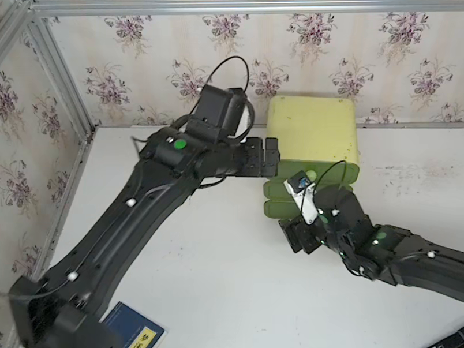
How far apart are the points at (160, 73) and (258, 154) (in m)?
0.561
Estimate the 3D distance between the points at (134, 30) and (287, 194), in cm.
59.4
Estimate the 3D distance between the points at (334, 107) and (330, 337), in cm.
49.3
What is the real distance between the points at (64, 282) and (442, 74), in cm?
106.2
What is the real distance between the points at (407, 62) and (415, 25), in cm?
10.7
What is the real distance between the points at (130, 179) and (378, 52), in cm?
80.9
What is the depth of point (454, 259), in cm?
54.8
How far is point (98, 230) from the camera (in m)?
0.462
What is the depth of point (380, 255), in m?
0.613
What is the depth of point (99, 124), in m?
1.251
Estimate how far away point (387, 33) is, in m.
1.061
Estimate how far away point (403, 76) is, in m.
1.167
